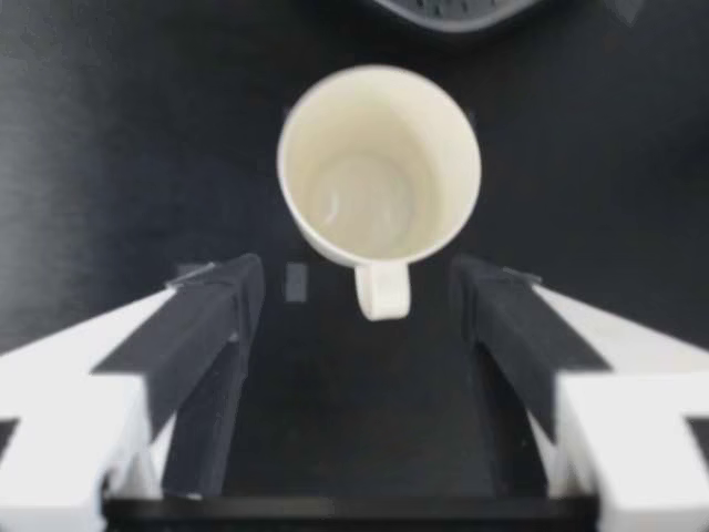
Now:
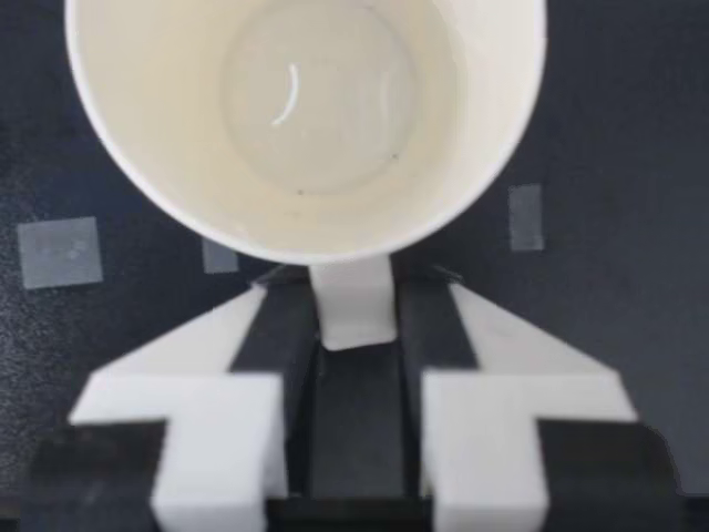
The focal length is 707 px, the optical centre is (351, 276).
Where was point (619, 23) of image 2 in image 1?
[531, 175]
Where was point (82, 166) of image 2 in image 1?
[226, 232]
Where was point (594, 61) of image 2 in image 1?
[517, 194]
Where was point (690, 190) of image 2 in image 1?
[571, 268]
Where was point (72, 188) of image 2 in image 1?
[219, 244]
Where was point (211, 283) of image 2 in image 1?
[294, 304]
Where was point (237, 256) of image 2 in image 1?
[310, 290]
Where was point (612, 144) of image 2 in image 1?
[527, 240]
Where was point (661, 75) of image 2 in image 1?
[554, 204]
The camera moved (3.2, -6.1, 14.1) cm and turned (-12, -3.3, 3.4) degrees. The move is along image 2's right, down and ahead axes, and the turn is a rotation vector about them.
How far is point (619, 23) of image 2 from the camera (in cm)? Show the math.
Match in image 1: (531, 175)
Lens distortion: small
With the camera's turn undone = (531, 175) rotated by (12, 3.3, -3.4) degrees = (575, 1)
Shift in x = 575 - 619 = -44 px
Pixels from centre = 575 - 351 = 224 px
Depth = (focal length × move right - pixels from centre × move ahead) / shift = (707 × 3.2 - 224 × 14.1) / (-44) = (2262.4 - 3158.4) / (-44) = -896 / (-44) = 20.4 cm
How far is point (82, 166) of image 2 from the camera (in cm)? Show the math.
Match in image 1: (226, 232)
Lens distortion: small
With the camera's turn undone = (226, 232) rotated by (12, 3.3, -3.4) degrees = (257, 87)
Shift in x = 257 - 82 = 175 px
Pixels from centre = 257 - 351 = -94 px
Depth = (focal length × move right - pixels from centre × move ahead) / shift = (707 × 3.2 - (-94) × 14.1) / 175 = (2262.4 - (-1325.4)) / 175 = 3587.8 / 175 = 20.5 cm
